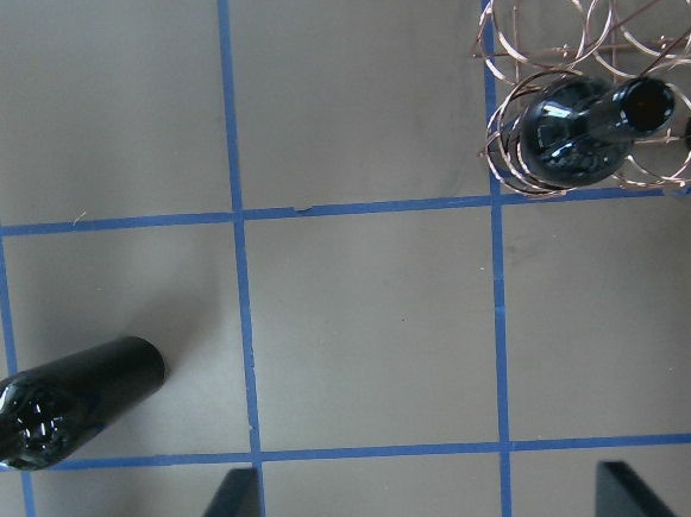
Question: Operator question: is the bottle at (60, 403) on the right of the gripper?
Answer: no

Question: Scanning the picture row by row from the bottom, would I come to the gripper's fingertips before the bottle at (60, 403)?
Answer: yes

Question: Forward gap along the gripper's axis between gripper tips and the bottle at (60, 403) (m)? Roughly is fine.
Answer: 0.23

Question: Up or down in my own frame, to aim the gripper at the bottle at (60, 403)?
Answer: down

